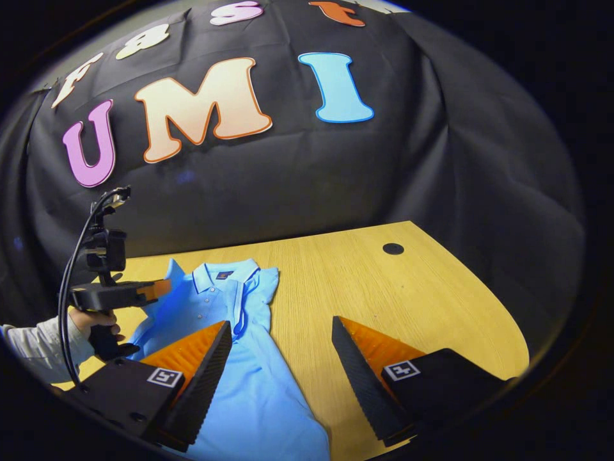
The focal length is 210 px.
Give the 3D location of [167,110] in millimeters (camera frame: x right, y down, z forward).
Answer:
(-349, -370, 353)

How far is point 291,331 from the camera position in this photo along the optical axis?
0.294 m

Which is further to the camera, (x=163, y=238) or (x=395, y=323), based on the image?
(x=163, y=238)

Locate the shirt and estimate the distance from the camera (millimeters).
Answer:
(254, 384), 199 millimeters

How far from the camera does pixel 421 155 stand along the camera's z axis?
57.0 cm

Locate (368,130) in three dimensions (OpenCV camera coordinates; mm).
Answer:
(182, -319, 498)

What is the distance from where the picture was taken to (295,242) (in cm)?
57.2

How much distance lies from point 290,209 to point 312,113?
12.33 inches

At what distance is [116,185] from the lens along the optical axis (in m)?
0.386

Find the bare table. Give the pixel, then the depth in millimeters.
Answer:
(414, 301), 324 millimeters

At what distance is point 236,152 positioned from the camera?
0.466 meters

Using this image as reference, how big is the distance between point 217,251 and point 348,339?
0.544 m

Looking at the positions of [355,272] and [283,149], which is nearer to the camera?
[355,272]

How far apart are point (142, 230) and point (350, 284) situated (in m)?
0.618

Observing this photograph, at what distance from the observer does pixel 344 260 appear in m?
0.470

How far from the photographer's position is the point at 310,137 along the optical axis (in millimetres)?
486

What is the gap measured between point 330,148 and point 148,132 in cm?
50.4

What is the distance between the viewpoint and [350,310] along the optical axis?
0.329 meters

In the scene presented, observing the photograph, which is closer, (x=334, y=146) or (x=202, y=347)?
(x=202, y=347)
